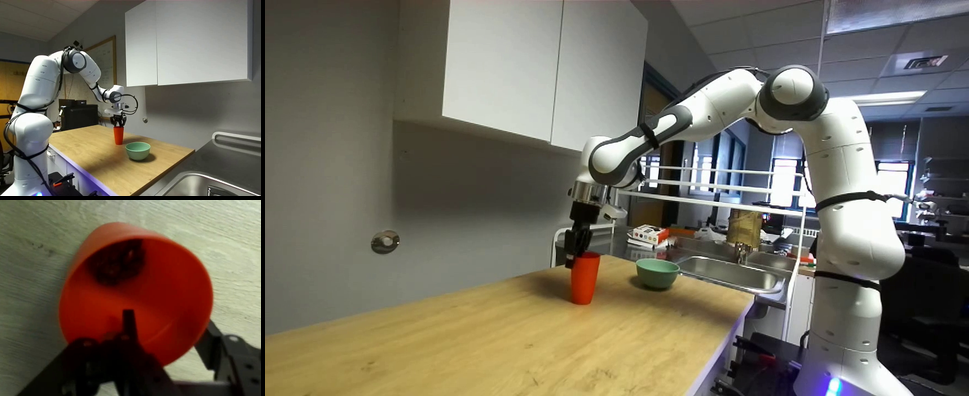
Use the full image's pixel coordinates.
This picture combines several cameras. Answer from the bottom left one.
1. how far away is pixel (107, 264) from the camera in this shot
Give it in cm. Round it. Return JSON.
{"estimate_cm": 23}
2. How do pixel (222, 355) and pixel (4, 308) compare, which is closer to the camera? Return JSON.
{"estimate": "pixel (222, 355)"}
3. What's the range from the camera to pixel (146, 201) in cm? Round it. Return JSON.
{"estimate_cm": 24}
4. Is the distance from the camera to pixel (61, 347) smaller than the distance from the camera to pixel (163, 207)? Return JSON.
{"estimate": false}
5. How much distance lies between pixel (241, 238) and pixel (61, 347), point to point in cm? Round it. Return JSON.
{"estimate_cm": 23}
